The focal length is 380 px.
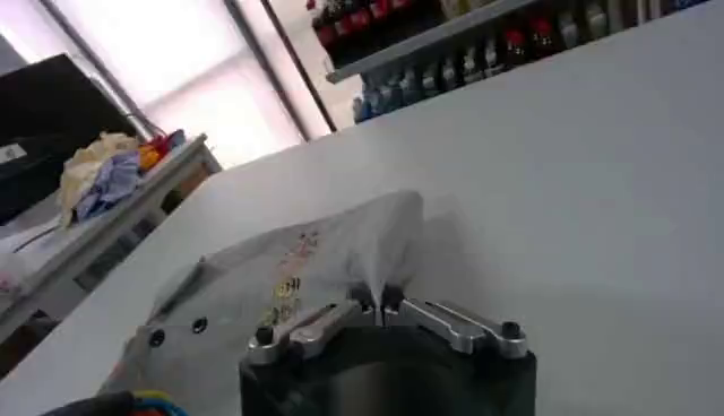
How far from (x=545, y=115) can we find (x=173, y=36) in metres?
2.452

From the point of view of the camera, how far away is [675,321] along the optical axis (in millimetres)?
168

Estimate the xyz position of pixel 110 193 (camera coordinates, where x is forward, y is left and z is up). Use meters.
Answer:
(1.005, 0.694, 0.058)

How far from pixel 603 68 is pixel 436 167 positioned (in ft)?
0.638

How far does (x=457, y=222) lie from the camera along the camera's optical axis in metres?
0.291

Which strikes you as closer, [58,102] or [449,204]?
[449,204]

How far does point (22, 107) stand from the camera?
1115mm

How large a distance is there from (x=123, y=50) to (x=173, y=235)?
2416 mm

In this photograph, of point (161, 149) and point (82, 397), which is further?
point (161, 149)

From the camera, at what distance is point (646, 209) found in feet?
0.725

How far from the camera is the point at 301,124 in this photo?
7.468 ft

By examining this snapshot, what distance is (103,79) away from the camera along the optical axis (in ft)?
8.319

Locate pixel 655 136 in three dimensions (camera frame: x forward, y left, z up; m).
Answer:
(0.264, -0.206, 0.056)

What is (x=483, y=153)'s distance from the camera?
351 mm

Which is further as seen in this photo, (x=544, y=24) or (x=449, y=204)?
(x=544, y=24)

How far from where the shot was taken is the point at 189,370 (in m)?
0.273

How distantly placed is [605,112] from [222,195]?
0.544 metres

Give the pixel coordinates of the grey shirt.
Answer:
[295,265]
